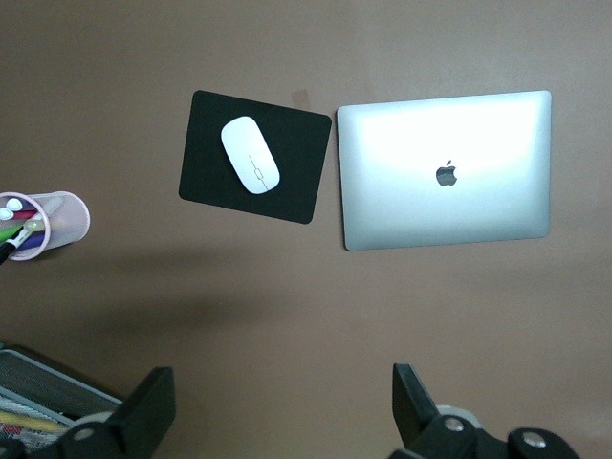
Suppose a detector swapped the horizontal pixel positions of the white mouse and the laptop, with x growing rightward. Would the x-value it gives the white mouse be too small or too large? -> Too large
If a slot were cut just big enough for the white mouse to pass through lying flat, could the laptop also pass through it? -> No
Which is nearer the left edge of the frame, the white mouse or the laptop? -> The white mouse
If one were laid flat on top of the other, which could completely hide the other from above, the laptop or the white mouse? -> The laptop
